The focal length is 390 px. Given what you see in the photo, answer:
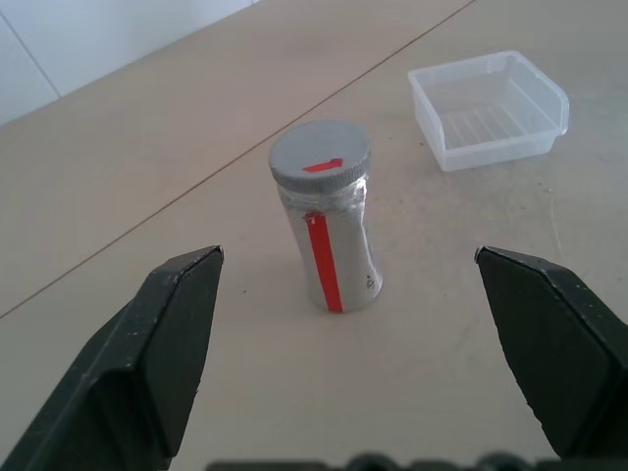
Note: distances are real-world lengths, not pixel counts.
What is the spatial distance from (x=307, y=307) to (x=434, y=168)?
158 millimetres

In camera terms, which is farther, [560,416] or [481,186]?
[481,186]

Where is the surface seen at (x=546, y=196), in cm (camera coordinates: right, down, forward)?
(16.3, -2.8, 27.1)

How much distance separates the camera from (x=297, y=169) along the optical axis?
0.171m

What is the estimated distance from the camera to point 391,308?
9.22 inches

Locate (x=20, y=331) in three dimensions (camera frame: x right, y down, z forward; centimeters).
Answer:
(-21.5, 6.9, 27.6)

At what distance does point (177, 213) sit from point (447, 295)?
23.3cm

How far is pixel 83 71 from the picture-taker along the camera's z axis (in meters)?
0.582

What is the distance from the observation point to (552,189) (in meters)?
0.274

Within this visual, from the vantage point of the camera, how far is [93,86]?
1.919 feet

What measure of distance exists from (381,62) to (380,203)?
0.822 ft

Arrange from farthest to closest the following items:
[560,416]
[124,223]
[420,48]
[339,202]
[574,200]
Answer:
[420,48] → [124,223] → [574,200] → [339,202] → [560,416]

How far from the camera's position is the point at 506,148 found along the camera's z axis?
296 millimetres

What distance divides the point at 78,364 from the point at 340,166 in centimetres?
13.0

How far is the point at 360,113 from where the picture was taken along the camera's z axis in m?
0.391

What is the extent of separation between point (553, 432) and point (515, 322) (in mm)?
23

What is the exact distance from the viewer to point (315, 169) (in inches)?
6.68

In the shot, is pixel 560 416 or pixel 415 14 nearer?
pixel 560 416

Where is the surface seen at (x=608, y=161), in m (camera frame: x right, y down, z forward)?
(0.217, -0.056, 0.282)

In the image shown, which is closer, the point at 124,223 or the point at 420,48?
the point at 124,223

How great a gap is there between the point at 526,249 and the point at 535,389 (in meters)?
0.192

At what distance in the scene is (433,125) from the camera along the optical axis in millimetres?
295

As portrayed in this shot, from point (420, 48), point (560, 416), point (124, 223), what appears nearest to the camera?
point (560, 416)
